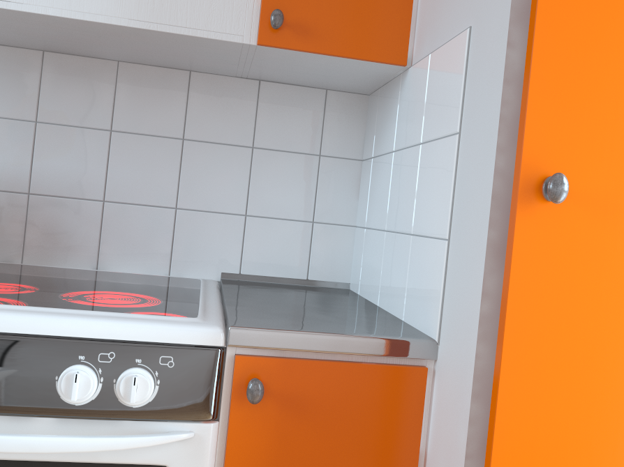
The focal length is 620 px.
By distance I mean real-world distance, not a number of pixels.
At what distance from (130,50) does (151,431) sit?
92 cm

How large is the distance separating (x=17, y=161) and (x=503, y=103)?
123 cm

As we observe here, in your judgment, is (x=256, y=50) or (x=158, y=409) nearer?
(x=158, y=409)

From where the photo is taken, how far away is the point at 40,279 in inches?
52.5

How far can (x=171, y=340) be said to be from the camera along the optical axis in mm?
1005

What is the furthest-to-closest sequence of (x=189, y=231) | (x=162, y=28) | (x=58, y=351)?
1. (x=189, y=231)
2. (x=162, y=28)
3. (x=58, y=351)

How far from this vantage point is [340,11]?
1340mm

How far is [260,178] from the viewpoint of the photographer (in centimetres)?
169

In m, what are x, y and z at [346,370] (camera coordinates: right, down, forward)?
(0.06, 0.23, 1.06)

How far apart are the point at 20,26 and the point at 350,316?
38.2 inches

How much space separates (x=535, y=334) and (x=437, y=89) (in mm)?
547

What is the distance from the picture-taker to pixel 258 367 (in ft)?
3.38

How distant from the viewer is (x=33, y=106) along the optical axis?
1580 mm

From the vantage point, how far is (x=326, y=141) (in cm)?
171

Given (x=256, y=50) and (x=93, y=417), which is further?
(x=256, y=50)

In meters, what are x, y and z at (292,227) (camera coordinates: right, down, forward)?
(-0.05, -0.02, 1.71)

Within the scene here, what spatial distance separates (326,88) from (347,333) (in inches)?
33.6

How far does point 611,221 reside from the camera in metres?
0.83

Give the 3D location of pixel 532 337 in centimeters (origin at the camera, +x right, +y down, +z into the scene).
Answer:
(29, 14, 83)

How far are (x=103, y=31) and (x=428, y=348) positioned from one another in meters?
0.95

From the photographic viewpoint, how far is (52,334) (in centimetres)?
97

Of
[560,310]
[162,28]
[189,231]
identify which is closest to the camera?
[560,310]

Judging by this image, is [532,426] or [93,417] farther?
[93,417]
